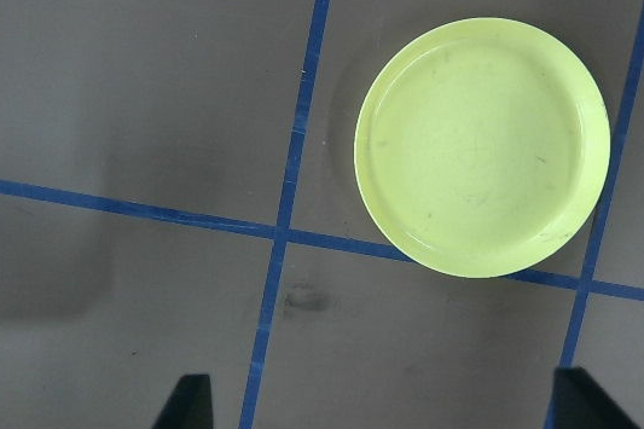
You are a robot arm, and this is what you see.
> Can I get the width of the yellow plate (centimeters)? No need to be exact. Leave out the unit.
18
> What's the range from the camera to the yellow plate (centimeters)? No need to be exact. Leave out the unit.
41
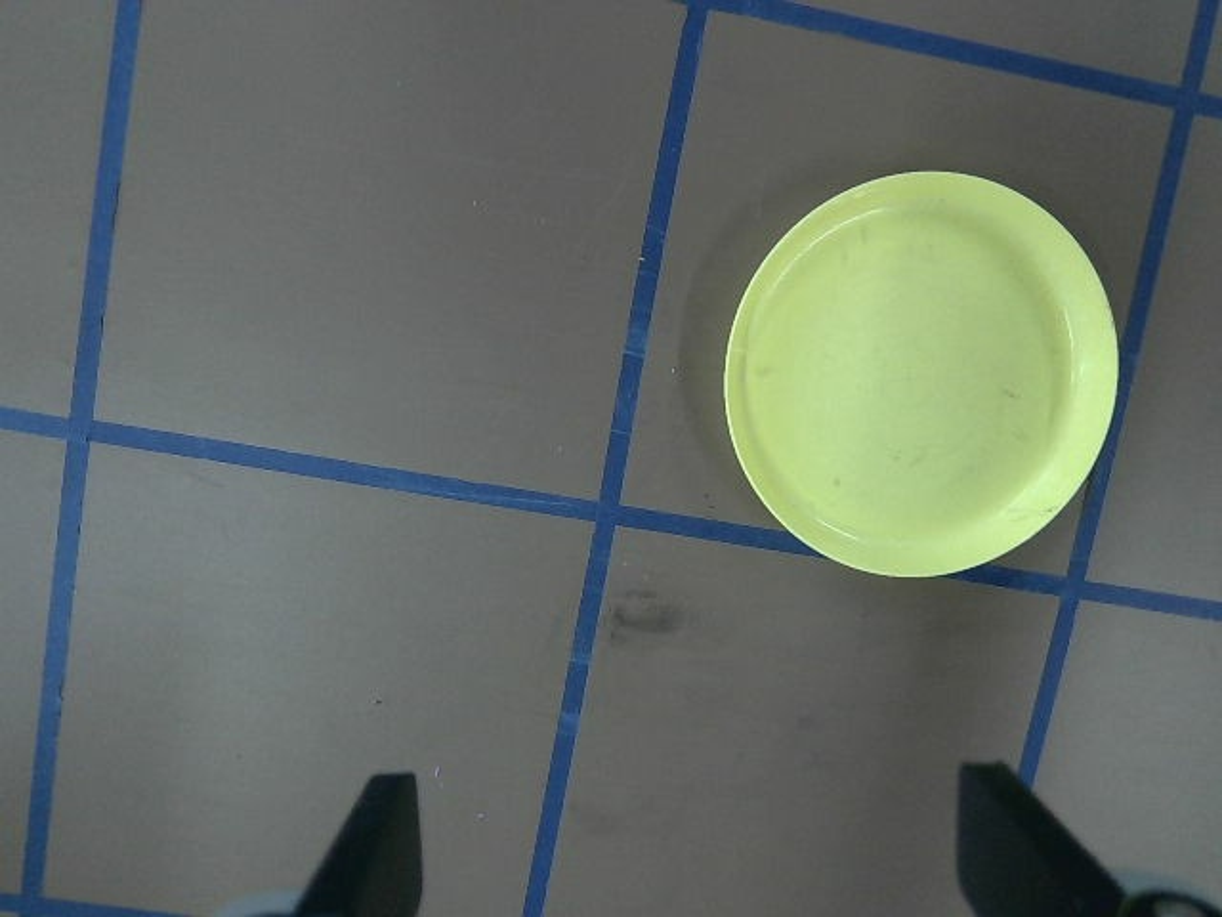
> What's the range from the camera to the yellow plate (centimeters)? No need to be exact. Leave out the unit.
42
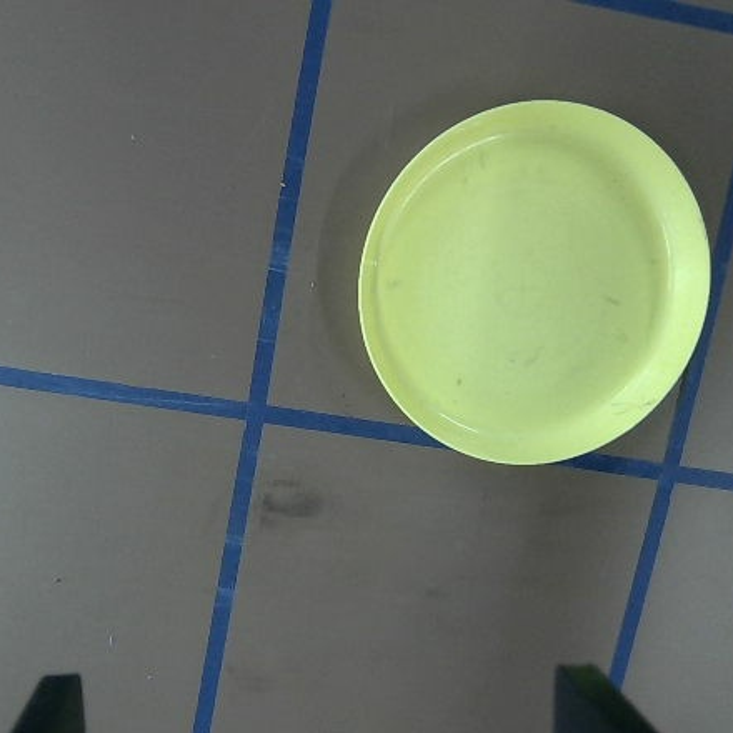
> What's the range from the camera to the yellow plate (centimeters)? No need to be exact. Leave out the unit.
41
